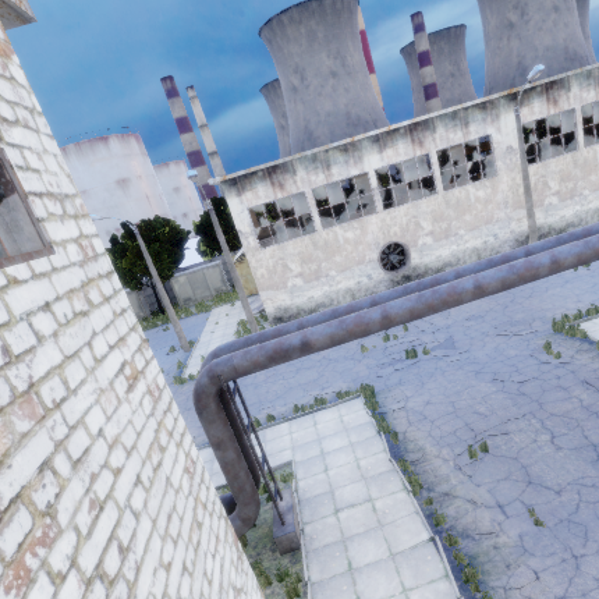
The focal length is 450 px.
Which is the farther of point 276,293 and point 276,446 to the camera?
point 276,293

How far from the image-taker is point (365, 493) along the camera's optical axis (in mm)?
11957

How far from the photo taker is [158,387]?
20.7 feet

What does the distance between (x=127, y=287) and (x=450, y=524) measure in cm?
4243

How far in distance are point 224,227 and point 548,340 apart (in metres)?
39.4

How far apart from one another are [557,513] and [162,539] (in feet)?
29.3

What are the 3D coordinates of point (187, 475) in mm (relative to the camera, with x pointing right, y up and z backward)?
(-1562, -2496, -6197)

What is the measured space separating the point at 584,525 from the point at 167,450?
29.2ft

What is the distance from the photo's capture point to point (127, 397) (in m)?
5.26

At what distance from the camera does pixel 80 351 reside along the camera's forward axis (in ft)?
15.1

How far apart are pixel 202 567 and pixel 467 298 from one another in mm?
7495

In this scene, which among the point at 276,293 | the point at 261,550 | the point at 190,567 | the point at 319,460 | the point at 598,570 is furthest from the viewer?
the point at 276,293

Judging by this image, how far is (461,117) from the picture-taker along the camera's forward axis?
91.6 feet

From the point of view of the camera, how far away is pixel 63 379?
4125mm

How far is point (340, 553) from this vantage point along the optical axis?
1026cm

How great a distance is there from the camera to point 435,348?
19.6 metres

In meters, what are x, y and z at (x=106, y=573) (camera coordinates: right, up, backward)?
(-1.60, -2.29, -3.65)

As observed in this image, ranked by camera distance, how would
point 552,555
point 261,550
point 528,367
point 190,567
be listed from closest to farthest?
point 190,567 < point 552,555 < point 261,550 < point 528,367

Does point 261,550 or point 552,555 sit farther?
point 261,550

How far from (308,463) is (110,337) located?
1049 centimetres

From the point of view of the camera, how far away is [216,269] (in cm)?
4794

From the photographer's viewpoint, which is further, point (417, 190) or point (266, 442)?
point (417, 190)

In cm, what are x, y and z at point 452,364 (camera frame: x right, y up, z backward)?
(630, -270, -1773)
